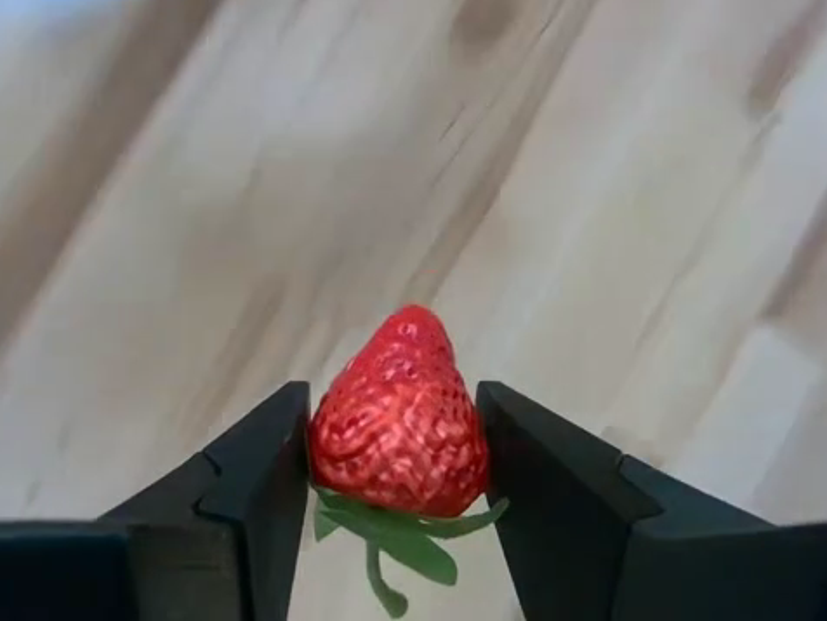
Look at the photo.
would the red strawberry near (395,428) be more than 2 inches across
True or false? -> False.
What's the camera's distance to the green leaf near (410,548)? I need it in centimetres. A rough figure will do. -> Approximately 10 centimetres.
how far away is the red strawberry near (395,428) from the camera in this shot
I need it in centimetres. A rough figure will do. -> Approximately 9 centimetres.
